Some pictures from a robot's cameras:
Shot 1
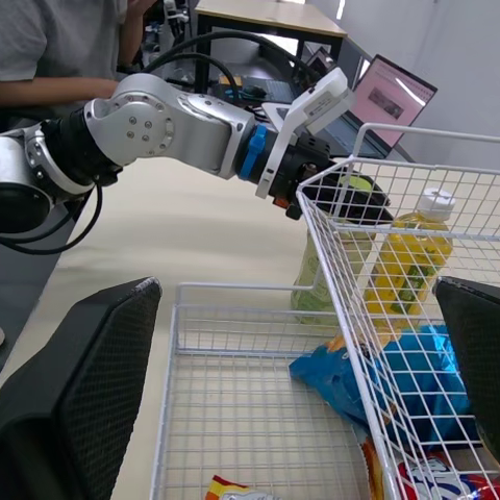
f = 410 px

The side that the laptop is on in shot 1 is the right.
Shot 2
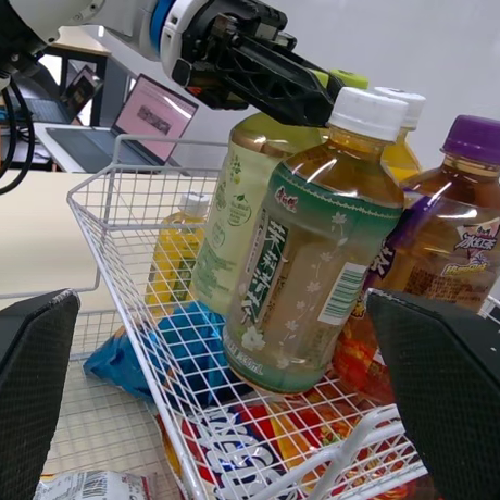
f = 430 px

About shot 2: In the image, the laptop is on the left.
